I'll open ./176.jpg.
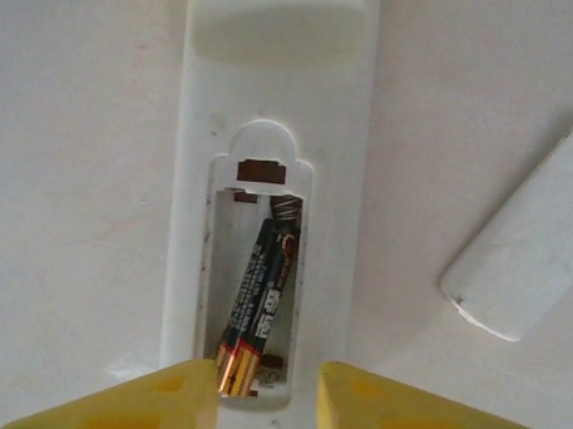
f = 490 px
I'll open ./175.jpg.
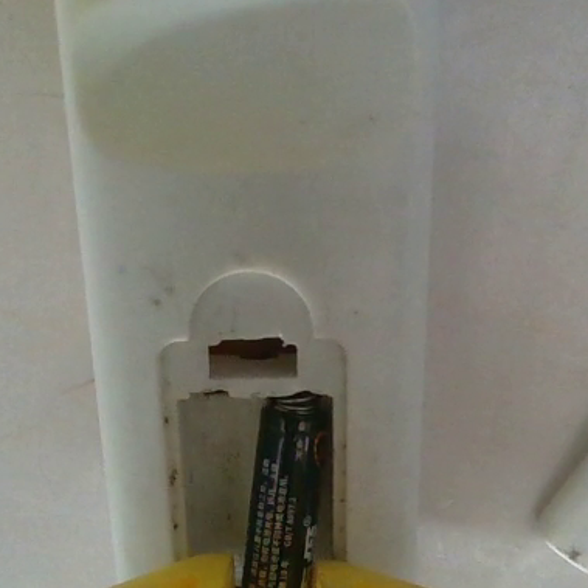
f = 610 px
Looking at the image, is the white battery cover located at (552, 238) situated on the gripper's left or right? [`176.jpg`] right
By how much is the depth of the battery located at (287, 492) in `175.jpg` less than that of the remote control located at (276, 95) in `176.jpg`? 3.7 centimeters
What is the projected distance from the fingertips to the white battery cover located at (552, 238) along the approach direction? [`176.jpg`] approx. 3.9 centimeters
